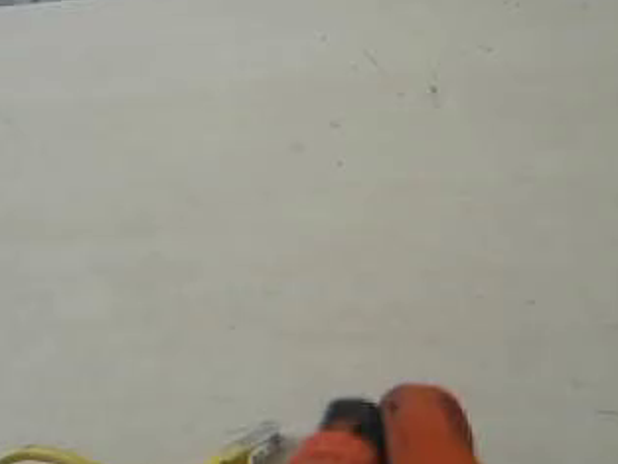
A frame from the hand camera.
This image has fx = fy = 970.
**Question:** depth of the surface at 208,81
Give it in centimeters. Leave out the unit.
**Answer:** 58.7

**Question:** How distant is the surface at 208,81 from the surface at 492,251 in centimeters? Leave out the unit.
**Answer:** 24.6

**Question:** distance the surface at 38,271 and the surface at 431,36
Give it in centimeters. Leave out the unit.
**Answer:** 26.5

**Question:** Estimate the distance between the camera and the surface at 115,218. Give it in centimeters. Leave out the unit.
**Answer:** 49.1

